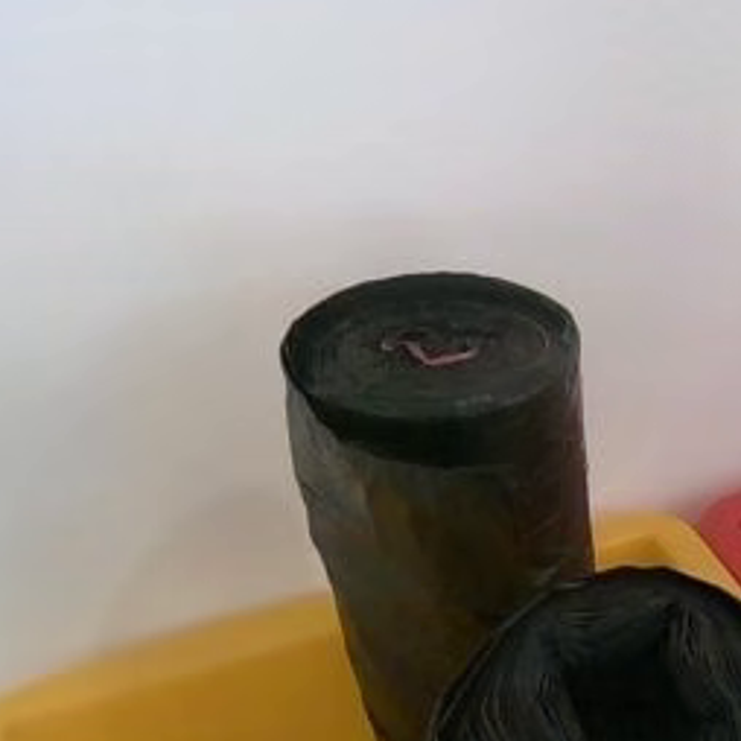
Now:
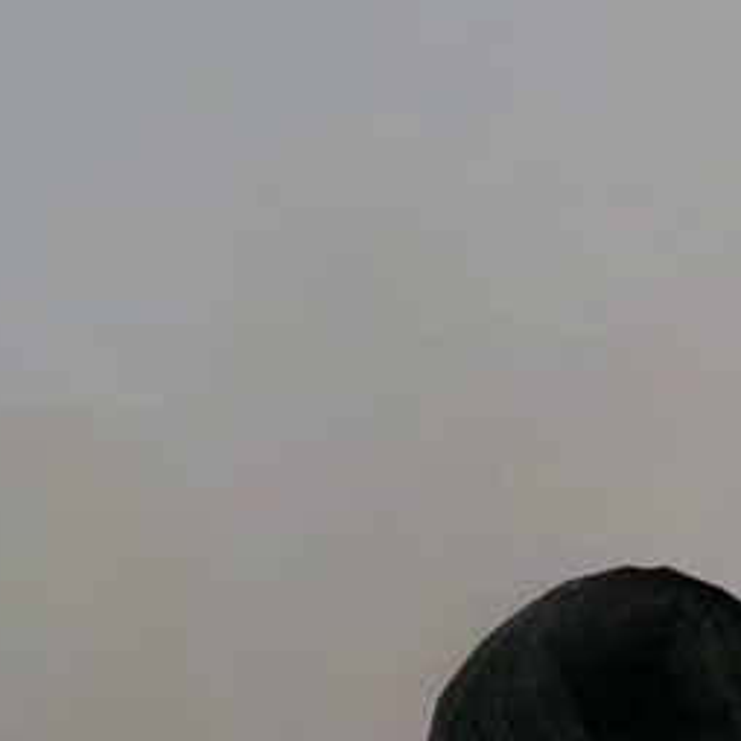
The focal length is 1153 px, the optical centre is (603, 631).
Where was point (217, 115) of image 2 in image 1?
out of view
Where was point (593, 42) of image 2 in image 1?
out of view
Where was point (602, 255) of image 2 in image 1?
out of view
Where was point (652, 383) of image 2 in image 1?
out of view
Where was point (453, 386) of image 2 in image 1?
out of view
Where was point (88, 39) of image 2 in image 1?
out of view
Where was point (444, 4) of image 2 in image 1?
out of view
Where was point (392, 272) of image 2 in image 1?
out of view
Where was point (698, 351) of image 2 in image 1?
out of view
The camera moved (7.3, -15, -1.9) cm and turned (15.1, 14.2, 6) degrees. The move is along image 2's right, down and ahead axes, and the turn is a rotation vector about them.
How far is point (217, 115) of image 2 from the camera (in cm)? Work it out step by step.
Same point in image 1: out of view, so can't triangulate
Depth: about 22.7 cm
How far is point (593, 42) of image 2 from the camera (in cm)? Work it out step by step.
Same point in image 1: out of view, so can't triangulate
Depth: about 28.0 cm
